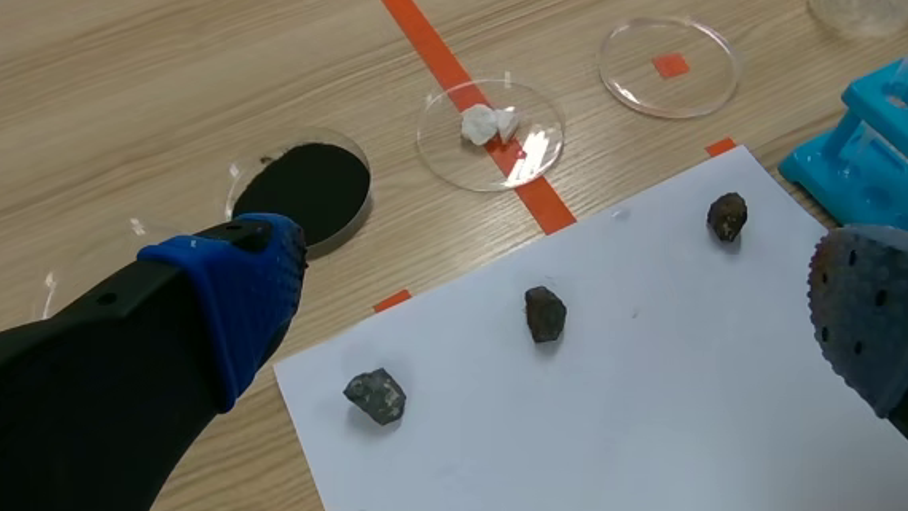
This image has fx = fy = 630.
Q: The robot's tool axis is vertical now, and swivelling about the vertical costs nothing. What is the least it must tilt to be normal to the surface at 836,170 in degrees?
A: 7 deg
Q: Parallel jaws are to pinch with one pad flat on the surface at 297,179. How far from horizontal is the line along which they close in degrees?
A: 87 deg
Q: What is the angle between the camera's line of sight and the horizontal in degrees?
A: 60 deg
